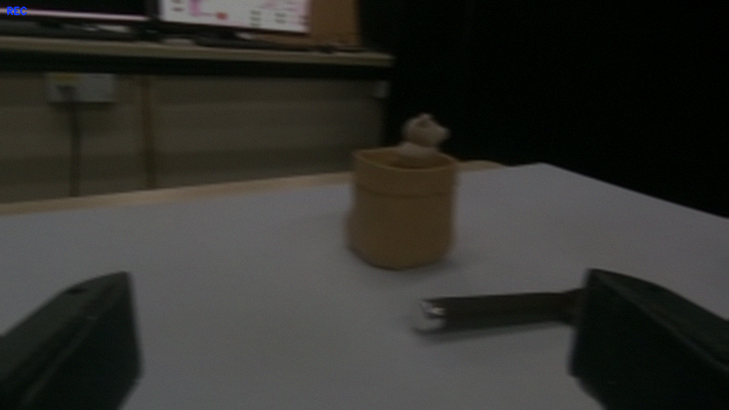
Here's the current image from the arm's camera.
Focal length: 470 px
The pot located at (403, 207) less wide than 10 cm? yes
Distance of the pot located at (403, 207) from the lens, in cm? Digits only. 33
